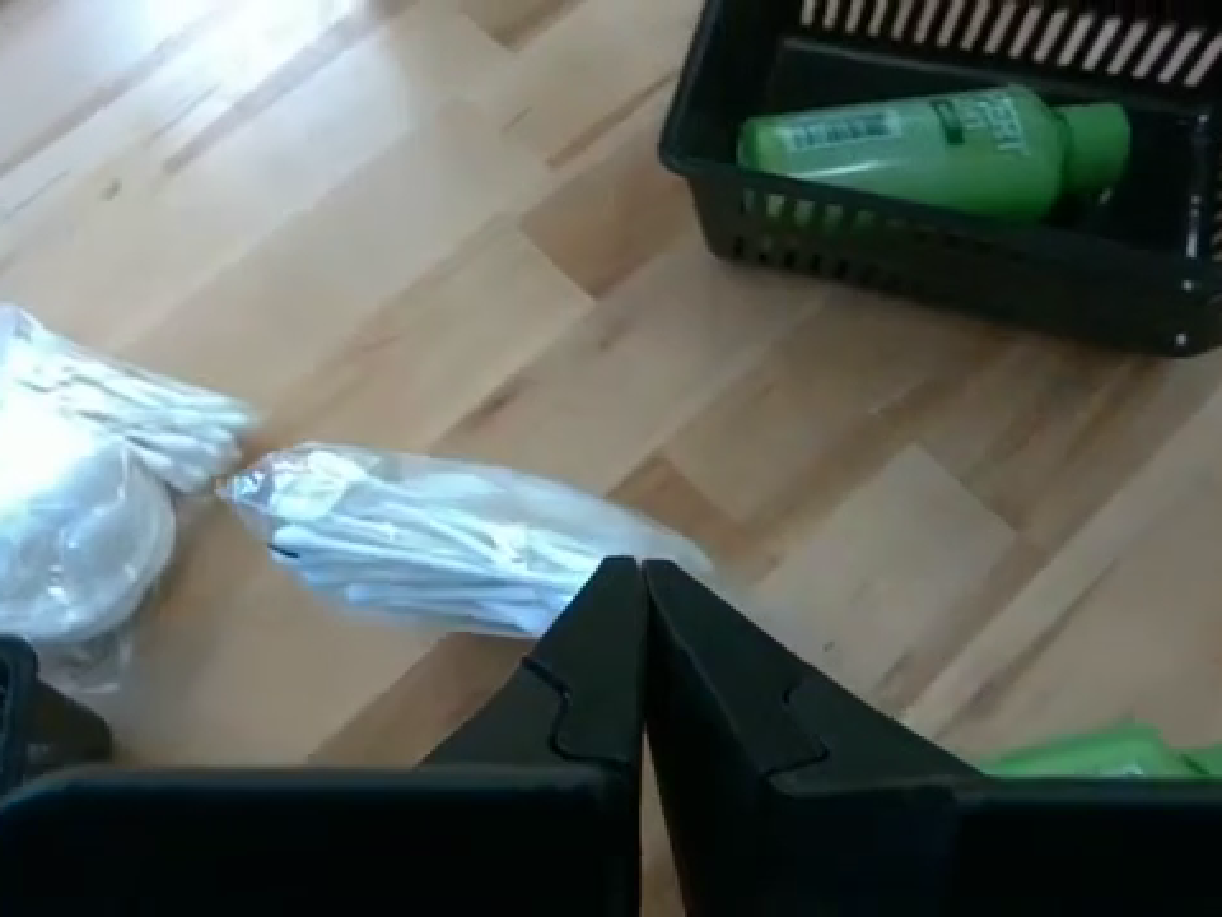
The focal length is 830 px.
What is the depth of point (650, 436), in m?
0.223
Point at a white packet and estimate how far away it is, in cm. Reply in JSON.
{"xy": [1, 526], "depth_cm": 20.4}
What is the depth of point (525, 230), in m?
0.249
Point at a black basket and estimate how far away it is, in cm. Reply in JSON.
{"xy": [1177, 54], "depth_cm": 22.8}
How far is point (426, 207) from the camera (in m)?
0.255
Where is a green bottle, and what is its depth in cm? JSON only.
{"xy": [986, 154], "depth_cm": 21.0}
